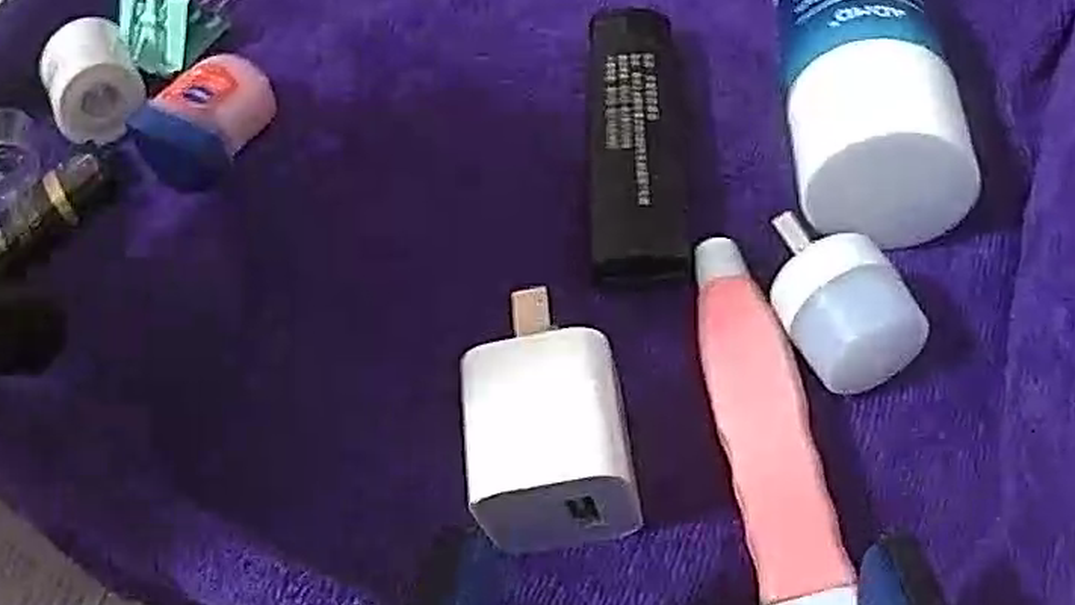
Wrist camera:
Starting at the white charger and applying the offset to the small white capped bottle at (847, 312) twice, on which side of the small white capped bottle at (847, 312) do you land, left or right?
Right
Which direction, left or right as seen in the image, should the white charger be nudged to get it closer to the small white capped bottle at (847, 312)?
Right
